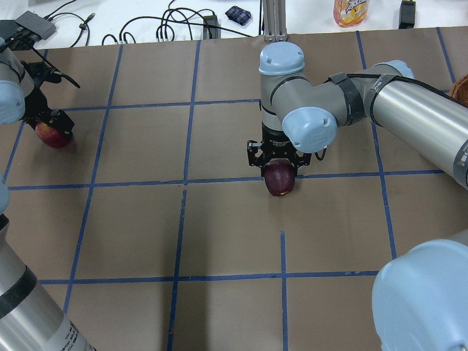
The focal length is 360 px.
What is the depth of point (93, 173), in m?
0.916
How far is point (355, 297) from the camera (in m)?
0.761
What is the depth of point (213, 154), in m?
0.925
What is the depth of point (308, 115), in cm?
52.7
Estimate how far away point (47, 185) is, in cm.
91.1
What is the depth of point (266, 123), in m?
0.690
